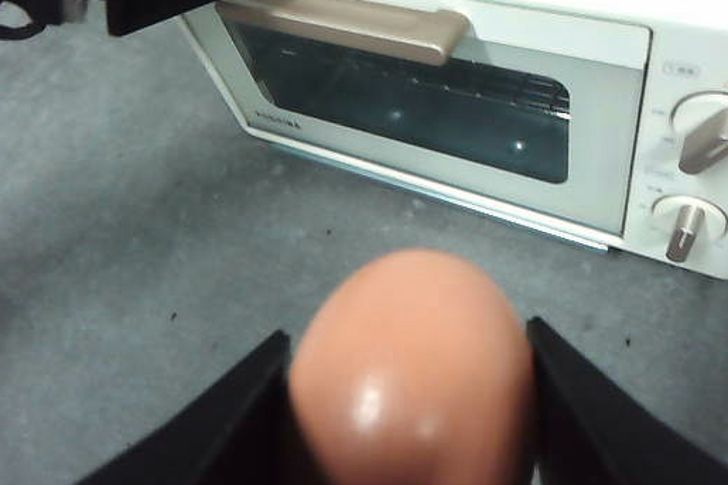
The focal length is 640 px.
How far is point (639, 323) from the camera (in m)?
0.380
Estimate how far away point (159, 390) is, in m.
0.412
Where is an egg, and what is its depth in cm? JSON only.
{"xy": [413, 371], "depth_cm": 8.8}
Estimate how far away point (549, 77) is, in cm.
30.2
